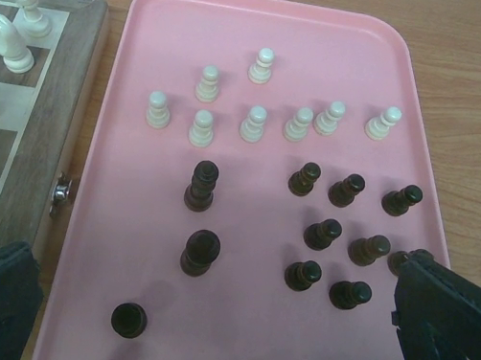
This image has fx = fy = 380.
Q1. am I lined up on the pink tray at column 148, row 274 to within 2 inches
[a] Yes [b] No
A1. b

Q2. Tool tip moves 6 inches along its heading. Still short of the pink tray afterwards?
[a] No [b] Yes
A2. a

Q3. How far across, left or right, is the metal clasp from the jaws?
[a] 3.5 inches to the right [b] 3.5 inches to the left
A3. b

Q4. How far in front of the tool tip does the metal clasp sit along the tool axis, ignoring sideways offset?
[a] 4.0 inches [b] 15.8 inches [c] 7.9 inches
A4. a

